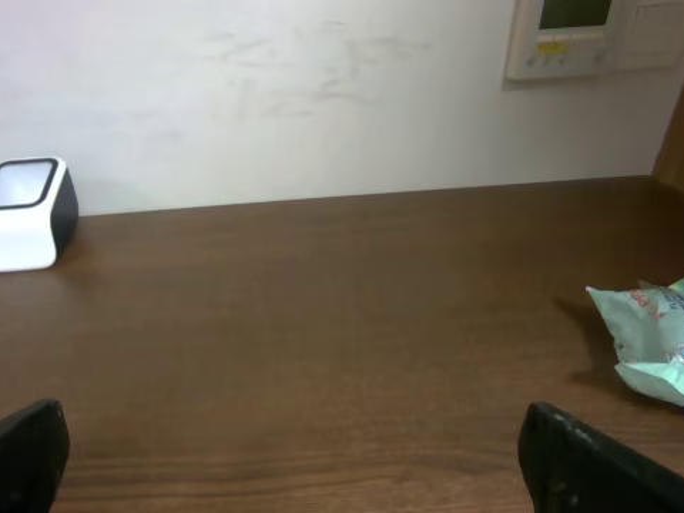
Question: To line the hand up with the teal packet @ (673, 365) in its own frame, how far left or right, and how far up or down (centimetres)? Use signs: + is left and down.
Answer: -23.3, 10.7

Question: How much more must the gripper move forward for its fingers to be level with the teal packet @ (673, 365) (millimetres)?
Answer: 157

